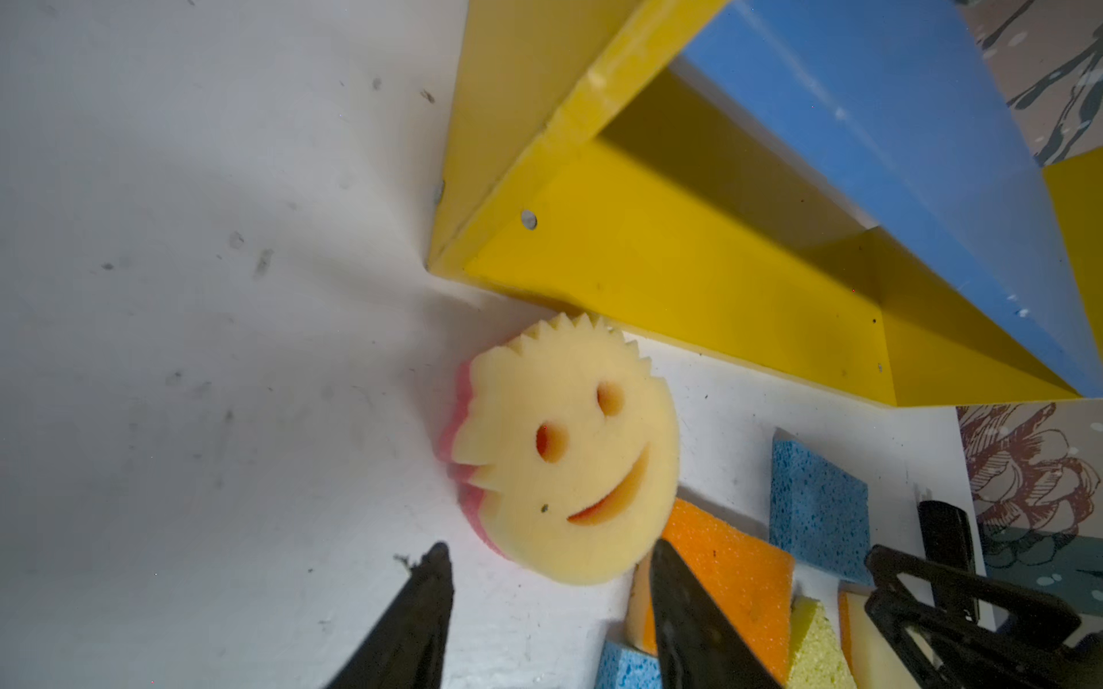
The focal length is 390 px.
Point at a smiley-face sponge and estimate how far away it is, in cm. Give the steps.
Pixel: (565, 432)
Endpoints: (507, 342), (630, 566)
Size in the image = sqrt((630 - 507)^2 + (566 - 342)^2) = 256 px
Physical size ≈ 10.2 cm
Depth = focal length * physical size / size in the image = 390 * 10.2 / 256 = 15.5 cm
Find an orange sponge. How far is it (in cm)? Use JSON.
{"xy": [744, 572], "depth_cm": 22.9}
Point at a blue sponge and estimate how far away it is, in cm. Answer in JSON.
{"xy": [817, 498], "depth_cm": 29.4}
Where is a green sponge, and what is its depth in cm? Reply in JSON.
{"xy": [817, 668], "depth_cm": 25.6}
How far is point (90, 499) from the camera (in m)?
0.110
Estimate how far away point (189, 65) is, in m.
0.143
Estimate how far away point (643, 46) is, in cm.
7.2
